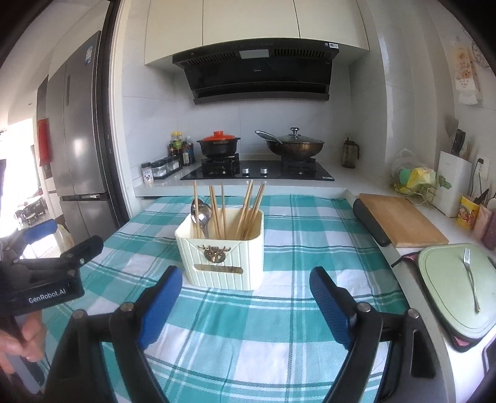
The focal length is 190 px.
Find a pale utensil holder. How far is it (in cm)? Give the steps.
Pixel: (240, 270)
Edges: (179, 248), (263, 249)
Apparent span = √((263 - 179)² + (249 - 248)²) = 84 px
Real span ≈ 15.4 cm
Depth = focal length × real span / apparent span = 190 × 15.4 / 84 = 34.8 cm
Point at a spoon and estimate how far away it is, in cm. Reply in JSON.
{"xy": [204, 209], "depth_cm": 41.7}
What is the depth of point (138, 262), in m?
0.443
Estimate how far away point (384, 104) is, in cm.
59.2
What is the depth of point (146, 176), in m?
0.901
